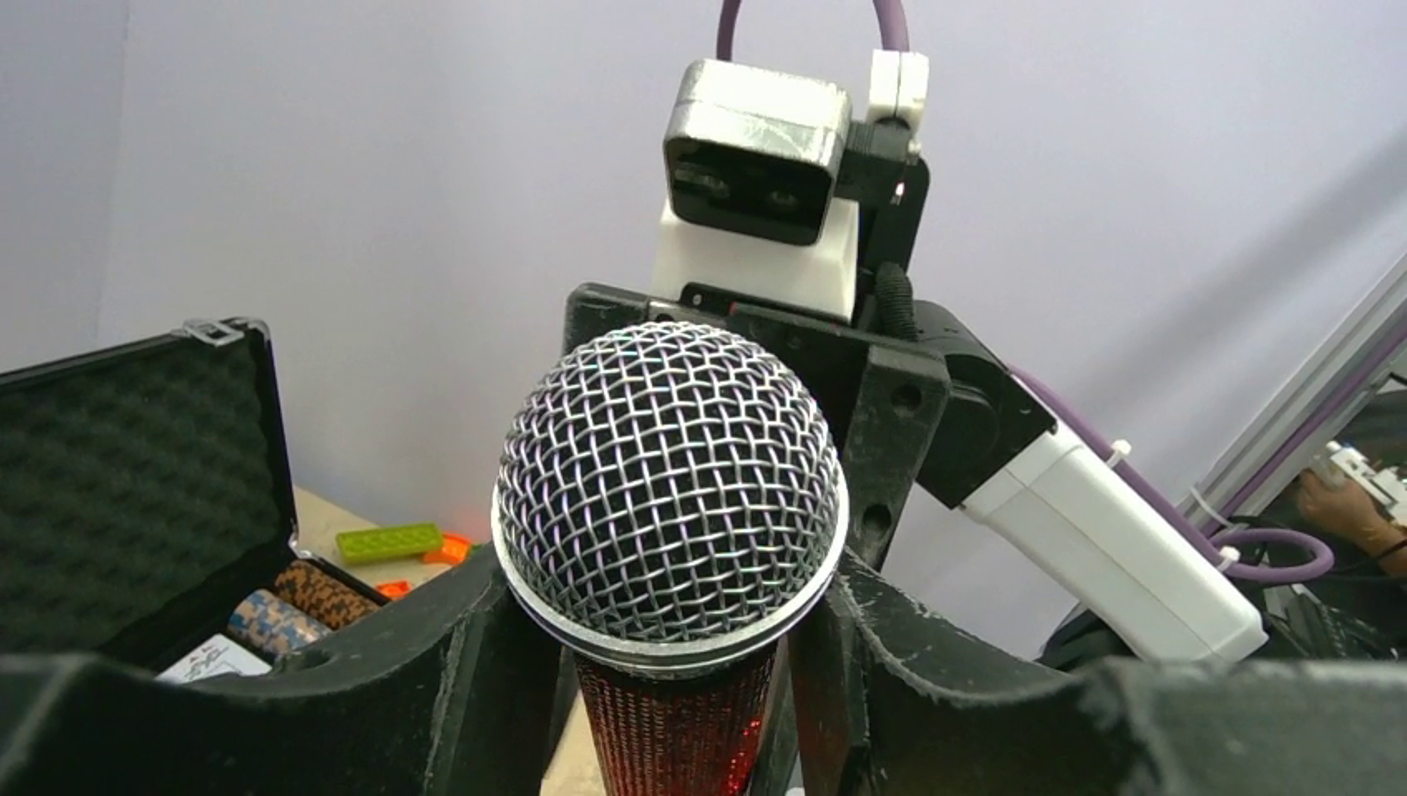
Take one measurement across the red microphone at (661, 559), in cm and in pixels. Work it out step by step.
Actual size ≈ 4.4 cm
Opposite edges: (495, 491), (802, 617)
Apparent size = √((802 − 495)² + (617 − 491)²) = 332 px
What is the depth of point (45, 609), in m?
0.448
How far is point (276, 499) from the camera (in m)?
0.614
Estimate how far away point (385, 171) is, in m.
0.641
